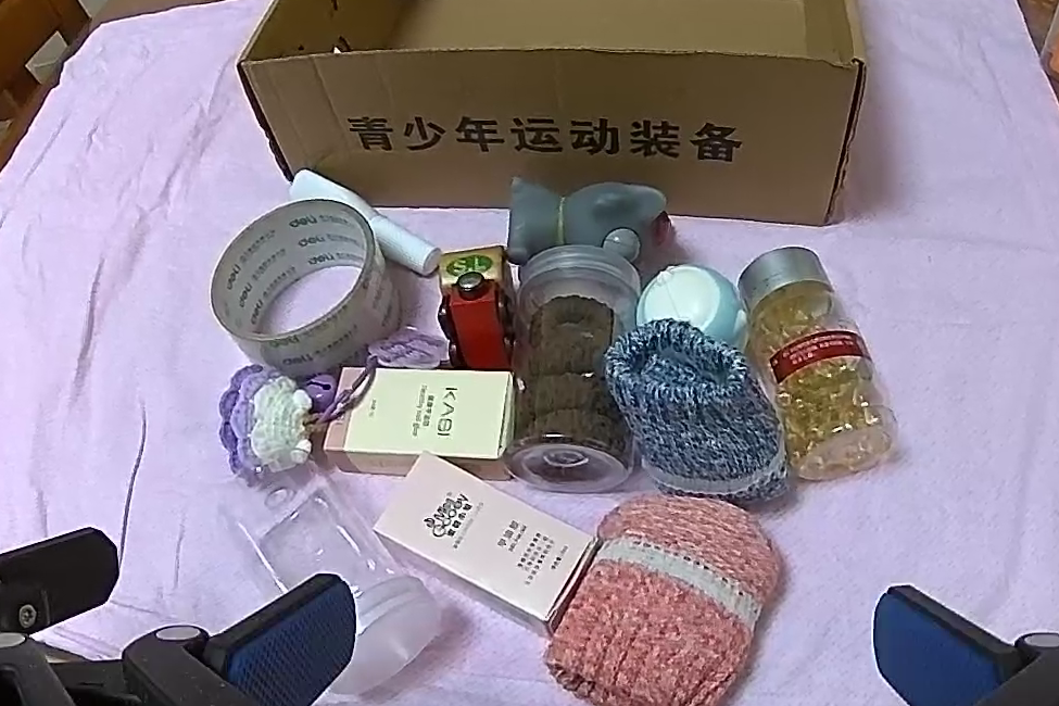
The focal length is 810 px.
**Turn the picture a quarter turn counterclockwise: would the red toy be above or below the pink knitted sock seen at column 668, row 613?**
below

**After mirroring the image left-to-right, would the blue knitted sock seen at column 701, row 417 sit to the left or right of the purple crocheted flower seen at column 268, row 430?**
left

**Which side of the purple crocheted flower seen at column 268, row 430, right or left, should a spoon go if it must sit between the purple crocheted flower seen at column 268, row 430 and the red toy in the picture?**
right

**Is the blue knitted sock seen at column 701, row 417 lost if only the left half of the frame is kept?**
yes

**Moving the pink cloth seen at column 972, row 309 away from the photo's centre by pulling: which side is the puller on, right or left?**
right

